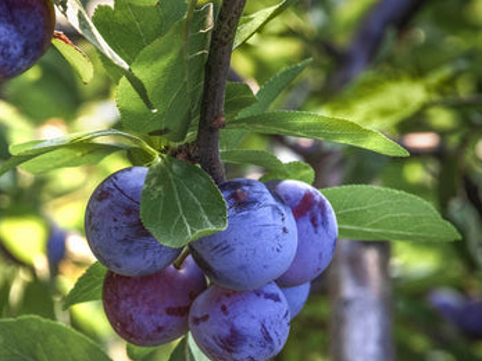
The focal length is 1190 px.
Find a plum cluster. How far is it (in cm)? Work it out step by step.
Pixel: (213, 267)
Opposite edges: (107, 272), (329, 261)
Apparent size = √((329 − 107)² + (272 − 261)²) = 222 px
Physical size ≈ 6.5 cm
Depth = focal length × physical size ÷ apparent size = 1190 × 6.5 ÷ 222 = 34.8 cm
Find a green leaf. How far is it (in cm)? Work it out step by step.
Pixel: (318, 129)
Opposite edges: (229, 121), (407, 152)
Apparent size = √((407 − 229)² + (152 − 121)²) = 181 px
Physical size ≈ 5.3 cm
Depth = focal length × physical size ÷ apparent size = 1190 × 5.3 ÷ 181 = 34.8 cm
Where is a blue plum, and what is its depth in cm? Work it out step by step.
Pixel: (249, 238)
Opposite edges: (227, 286), (268, 190)
Apparent size = √((268 − 227)² + (286 − 190)²) = 104 px
Physical size ≈ 2.9 cm
Depth = focal length × physical size ÷ apparent size = 1190 × 2.9 ÷ 104 = 33.2 cm
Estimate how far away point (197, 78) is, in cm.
33.1
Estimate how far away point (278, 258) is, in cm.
33.2
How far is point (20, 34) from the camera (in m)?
0.330
